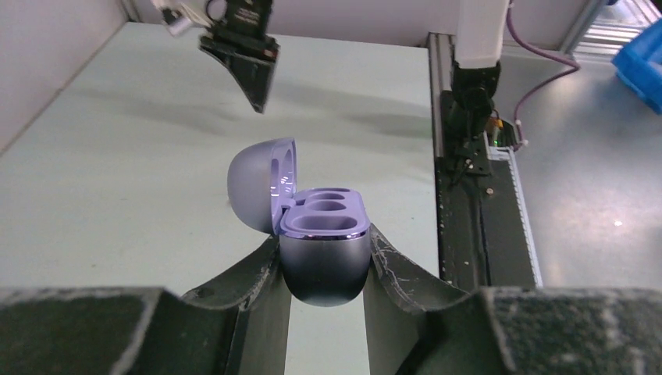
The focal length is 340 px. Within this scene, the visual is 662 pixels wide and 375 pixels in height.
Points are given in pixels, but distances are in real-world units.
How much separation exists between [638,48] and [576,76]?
0.348ft

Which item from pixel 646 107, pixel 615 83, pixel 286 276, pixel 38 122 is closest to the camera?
pixel 286 276

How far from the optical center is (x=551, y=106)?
637 mm

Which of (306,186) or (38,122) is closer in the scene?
(306,186)

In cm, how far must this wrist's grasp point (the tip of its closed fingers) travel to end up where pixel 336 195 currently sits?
3.6

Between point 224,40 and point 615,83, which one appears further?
point 615,83

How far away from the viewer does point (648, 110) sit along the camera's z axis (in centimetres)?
63.3

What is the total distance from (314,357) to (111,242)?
0.498 metres

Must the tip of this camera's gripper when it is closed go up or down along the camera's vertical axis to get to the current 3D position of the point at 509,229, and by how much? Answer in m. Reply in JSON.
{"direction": "down", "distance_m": 0.040}

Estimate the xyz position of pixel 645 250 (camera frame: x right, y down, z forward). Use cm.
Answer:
(43.5, 8.7, 46.3)

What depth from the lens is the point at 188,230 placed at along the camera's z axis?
0.473m

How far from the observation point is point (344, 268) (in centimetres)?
9.2

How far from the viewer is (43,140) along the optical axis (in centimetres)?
57.0

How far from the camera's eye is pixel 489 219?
48.7 cm

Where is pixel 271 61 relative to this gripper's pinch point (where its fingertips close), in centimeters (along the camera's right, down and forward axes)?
(-8.5, -19.5, 31.8)

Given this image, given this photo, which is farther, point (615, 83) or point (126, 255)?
point (615, 83)

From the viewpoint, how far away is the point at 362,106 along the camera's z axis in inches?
24.86

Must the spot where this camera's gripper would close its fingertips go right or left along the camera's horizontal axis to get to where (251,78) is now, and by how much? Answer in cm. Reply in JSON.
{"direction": "left", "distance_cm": 11.5}

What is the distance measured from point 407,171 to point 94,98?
1.964ft

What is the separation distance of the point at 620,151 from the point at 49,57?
1.049m

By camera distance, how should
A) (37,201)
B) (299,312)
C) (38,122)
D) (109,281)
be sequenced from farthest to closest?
(38,122) → (37,201) → (109,281) → (299,312)

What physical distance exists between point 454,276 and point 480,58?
293mm

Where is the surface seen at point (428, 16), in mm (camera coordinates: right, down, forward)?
(215, -386, 751)

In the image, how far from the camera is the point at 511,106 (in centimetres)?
63.6

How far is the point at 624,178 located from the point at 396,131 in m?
0.371

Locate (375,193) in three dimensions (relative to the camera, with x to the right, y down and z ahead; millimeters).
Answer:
(64, 8, 516)

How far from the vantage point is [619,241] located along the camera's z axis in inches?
18.52
